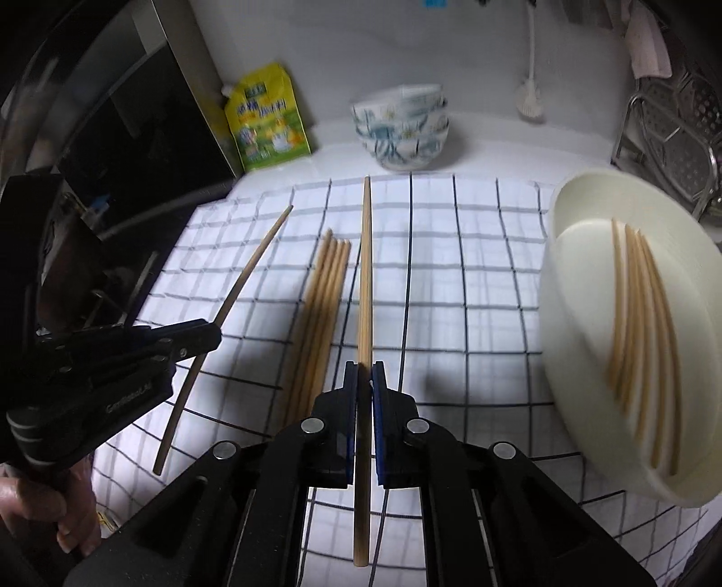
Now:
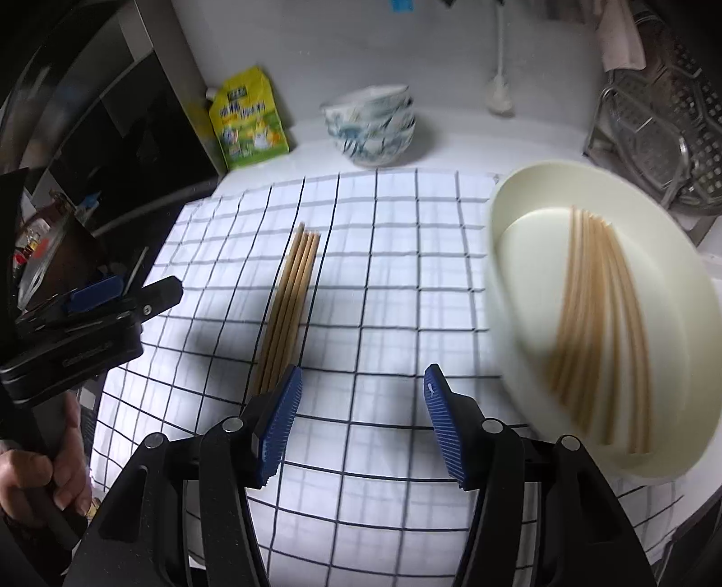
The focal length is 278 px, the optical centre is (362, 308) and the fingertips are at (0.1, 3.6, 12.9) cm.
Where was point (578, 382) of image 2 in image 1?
[631, 402]
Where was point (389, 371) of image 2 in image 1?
[437, 400]
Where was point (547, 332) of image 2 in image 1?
[601, 351]
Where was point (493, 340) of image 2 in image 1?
[548, 362]
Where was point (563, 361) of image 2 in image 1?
[621, 379]
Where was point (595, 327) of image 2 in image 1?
[643, 343]
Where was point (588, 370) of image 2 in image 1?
[639, 389]
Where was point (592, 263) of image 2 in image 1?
[636, 276]
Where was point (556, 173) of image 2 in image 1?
[602, 182]
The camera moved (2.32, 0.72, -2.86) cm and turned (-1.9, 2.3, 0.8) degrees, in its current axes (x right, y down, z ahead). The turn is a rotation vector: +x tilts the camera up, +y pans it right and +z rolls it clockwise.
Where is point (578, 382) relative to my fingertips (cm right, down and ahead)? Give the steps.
Same point in image 1: (631, 402)
Lens distortion: too large to triangulate
Estimated depth ≈ 14.8 cm
Right of the camera ≈ 15.4 cm
Down from the camera ≈ 5.3 cm
Offset = (right, down, depth) − fingertips = (15.4, 5.3, 14.8) − (0.1, 3.6, 12.9) = (15.3, 1.7, 1.9) cm
Would closing now pinch that exact spot? no
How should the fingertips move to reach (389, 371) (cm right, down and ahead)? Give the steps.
Same point in image 1: (437, 400)
Lens distortion: too large to triangulate
Estimated depth ≈ 20.6 cm
Right of the camera = (x − centre x) × depth ÷ focal length = (389 − 362) × 20.6 ÷ 278 = 2.0 cm
Down from the camera = (y − centre y) × depth ÷ focal length = (371 − 308) × 20.6 ÷ 278 = 4.7 cm
Offset = (right, down, depth) − fingertips = (2.0, 4.7, 20.6) − (0.1, 3.6, 12.9) = (1.9, 1.1, 7.7) cm
Would closing now pinch that exact spot? no
